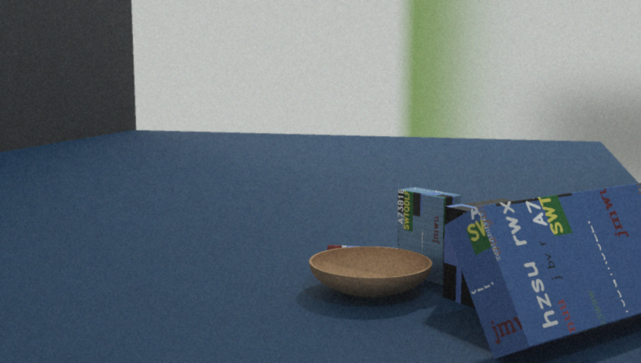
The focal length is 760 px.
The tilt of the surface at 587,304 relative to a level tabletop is 59 degrees.
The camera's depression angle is 9 degrees.
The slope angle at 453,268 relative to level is 90 degrees.
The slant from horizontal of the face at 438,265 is 90 degrees.
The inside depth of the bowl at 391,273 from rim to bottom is 2.0 cm.
